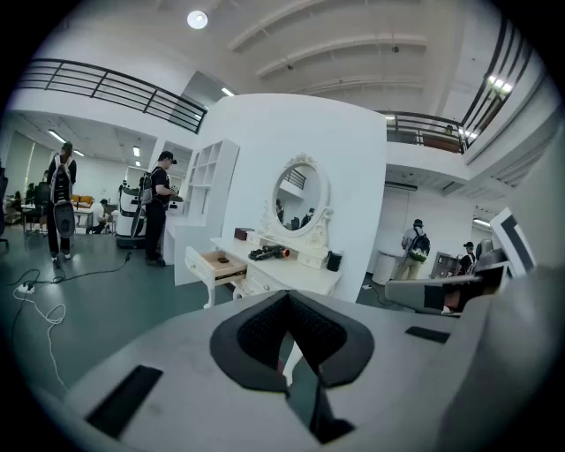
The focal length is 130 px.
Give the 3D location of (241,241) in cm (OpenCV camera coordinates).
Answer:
(-38.6, 14.3, 114.1)

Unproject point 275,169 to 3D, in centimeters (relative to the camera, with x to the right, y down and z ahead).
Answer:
(-9.1, -54.7, 123.8)

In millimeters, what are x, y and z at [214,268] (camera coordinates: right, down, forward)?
(-362, 222, 616)

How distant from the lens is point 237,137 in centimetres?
169.0

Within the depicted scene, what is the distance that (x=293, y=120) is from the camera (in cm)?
116.0

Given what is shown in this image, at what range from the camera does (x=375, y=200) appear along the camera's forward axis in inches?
31.14

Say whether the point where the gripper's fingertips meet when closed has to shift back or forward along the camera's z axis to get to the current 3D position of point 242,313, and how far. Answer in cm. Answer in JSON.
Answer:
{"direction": "back", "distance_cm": 4.0}

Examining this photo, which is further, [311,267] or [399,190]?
[399,190]

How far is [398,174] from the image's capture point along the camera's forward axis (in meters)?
2.23

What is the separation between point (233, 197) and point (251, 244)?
769mm

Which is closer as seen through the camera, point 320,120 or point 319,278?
point 319,278

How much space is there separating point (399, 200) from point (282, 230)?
300.3 cm

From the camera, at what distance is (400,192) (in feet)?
8.05

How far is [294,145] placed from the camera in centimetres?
114.0

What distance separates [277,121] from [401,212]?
3.05 meters

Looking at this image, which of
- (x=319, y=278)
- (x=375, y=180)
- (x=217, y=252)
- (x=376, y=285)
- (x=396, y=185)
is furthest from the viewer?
(x=396, y=185)

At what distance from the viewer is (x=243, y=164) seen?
1.53m

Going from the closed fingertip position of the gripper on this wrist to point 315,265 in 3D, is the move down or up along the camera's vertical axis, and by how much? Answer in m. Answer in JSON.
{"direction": "down", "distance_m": 0.202}

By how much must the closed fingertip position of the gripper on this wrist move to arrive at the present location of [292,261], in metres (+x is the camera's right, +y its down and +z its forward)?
(0.042, 0.195, 0.777)

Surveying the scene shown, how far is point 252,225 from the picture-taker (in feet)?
4.46

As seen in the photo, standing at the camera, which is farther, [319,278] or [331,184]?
[331,184]

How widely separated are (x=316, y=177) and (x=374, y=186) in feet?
1.42

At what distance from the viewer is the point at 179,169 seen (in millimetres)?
3006

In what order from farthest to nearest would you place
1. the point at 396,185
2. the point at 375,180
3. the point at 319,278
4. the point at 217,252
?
1. the point at 396,185
2. the point at 217,252
3. the point at 375,180
4. the point at 319,278

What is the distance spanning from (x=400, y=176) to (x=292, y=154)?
270.7 centimetres

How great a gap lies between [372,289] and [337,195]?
6.980 feet

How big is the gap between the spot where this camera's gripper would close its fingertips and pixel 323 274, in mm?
733
